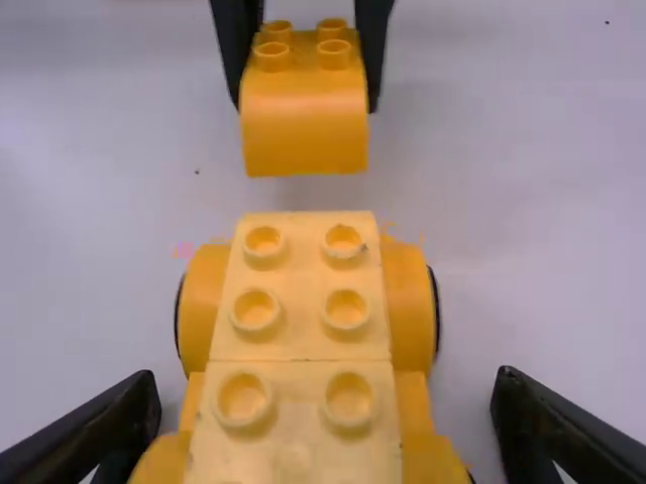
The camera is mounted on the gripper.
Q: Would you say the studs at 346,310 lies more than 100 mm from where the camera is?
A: No.
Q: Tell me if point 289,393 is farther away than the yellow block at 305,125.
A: No.
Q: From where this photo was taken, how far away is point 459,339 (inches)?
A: Roughly 4.4 in.
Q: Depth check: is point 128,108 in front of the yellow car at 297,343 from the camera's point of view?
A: No.
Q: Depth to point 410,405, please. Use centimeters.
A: Roughly 7.9 cm.
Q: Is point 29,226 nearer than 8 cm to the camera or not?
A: No.
